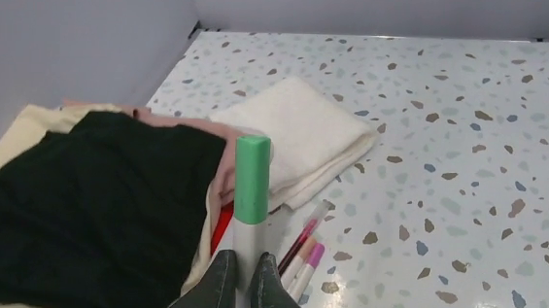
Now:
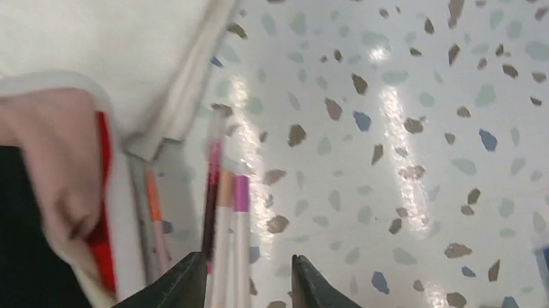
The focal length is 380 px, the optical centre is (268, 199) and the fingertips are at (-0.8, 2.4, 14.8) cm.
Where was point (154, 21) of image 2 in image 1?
[314, 141]
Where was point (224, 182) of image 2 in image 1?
[308, 243]
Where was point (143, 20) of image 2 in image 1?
[307, 138]
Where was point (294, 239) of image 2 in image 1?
[337, 303]
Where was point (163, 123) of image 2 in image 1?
[288, 195]
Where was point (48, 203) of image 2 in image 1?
[221, 170]
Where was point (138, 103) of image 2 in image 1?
[280, 175]
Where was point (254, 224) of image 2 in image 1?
[314, 279]
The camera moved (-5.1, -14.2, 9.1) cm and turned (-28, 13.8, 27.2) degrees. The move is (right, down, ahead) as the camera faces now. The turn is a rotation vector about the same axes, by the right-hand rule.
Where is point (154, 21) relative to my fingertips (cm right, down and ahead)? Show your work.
Match in image 1: (314, 141)
Lens distortion: small
Corrected for the turn = (314, 141) rotated by (28, -13.8, -27.2) degrees = (132, -74)
Disparity in y = -74 - 21 = -95 px
Pixels from centre = -74 - 199 = -273 px
Depth = (focal length * move down - pixels from centre * move ahead) / disparity = (380 * (-14.2) - (-273) * 9.1) / (-95) = (-5396 - (-2484.3)) / (-95) = -2911.7 / (-95) = 30.6 cm
Right of the camera = (x - centre x) * depth / focal length = (154 - 268) * 30.6 / 380 = -9.2 cm
Down from the camera = (y - centre y) * depth / focal length = (21 - 199) * 30.6 / 380 = -14.3 cm
Offset = (right, down, depth) - fingertips = (-9.2, -14.3, 30.6) - (-0.8, 2.4, 14.8) = (-8.4, -16.7, 15.8) cm
Would the fingertips close on that exact spot? no
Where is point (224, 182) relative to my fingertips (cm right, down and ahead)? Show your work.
Match in image 1: (308, 243)
Lens distortion: small
Corrected for the turn = (308, 243) rotated by (28, -13.8, -27.2) degrees = (187, 54)
Disparity in y = 54 - 182 = -128 px
Pixels from centre = 54 - 199 = -145 px
Depth = (focal length * move down - pixels from centre * move ahead) / disparity = (380 * (-14.2) - (-145) * 9.1) / (-128) = (-5396 - (-1319.5)) / (-128) = -4076.5 / (-128) = 31.8 cm
Right of the camera = (x - centre x) * depth / focal length = (224 - 268) * 31.8 / 380 = -3.7 cm
Down from the camera = (y - centre y) * depth / focal length = (182 - 199) * 31.8 / 380 = -1.4 cm
Offset = (right, down, depth) - fingertips = (-3.7, -1.4, 31.8) - (-0.8, 2.4, 14.8) = (-2.9, -3.8, 17.0) cm
Would the fingertips close on that exact spot? no
